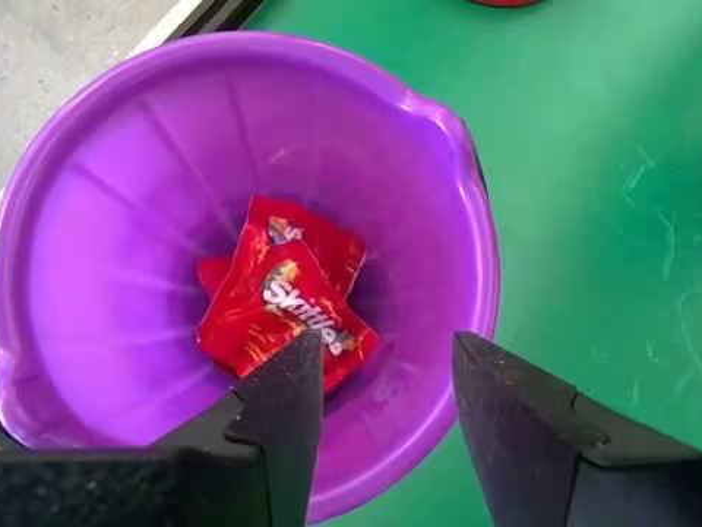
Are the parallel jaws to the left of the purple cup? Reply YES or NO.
NO

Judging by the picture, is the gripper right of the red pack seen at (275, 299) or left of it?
right

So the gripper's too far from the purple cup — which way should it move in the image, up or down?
up

